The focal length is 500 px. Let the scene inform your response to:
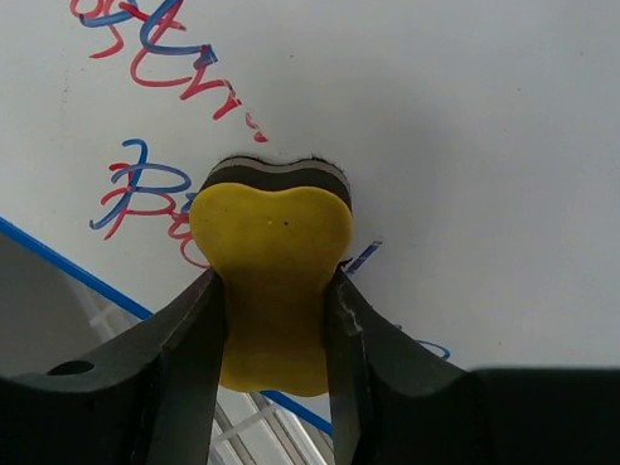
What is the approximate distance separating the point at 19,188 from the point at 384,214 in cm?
11.3

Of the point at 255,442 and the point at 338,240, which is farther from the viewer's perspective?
the point at 255,442

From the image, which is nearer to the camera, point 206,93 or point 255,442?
point 206,93

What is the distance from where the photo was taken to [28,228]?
159mm

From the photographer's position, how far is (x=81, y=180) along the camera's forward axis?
0.476 ft

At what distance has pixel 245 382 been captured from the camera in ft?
0.486

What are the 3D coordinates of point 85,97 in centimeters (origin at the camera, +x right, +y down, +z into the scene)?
(-6.0, -3.6, 12.9)

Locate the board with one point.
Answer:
[485, 105]

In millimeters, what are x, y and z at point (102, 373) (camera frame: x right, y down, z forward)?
(-30, 21, 71)

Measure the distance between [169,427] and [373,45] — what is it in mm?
96

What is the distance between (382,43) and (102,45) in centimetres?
6.9

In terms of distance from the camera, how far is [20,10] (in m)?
0.118

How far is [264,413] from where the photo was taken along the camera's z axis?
0.263m

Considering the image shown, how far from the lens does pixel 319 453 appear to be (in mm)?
255

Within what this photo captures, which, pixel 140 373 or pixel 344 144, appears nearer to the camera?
pixel 140 373

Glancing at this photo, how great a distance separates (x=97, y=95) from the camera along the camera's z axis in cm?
12.8

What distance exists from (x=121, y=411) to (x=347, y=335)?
0.158 feet

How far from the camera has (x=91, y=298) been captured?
0.296 m

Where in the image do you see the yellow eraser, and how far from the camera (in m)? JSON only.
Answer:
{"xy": [270, 275], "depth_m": 0.127}
